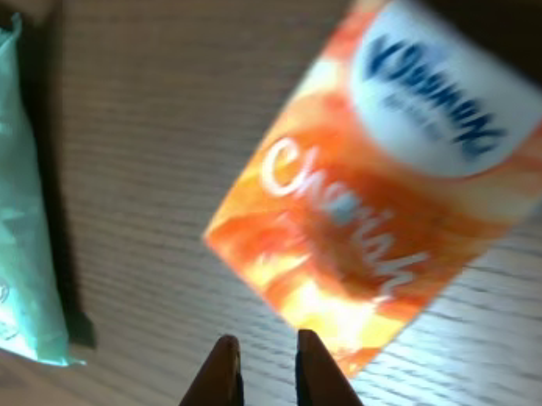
[request] how wide the orange packet near (420, 147) is? A rough figure will do. Tell me briefly.
[reply] 5 centimetres wide.
[request] What's the physical length of the orange packet near (420, 147)? A rough figure will do. Answer in a sentence.
[reply] I make the orange packet near (420, 147) about 7 centimetres.
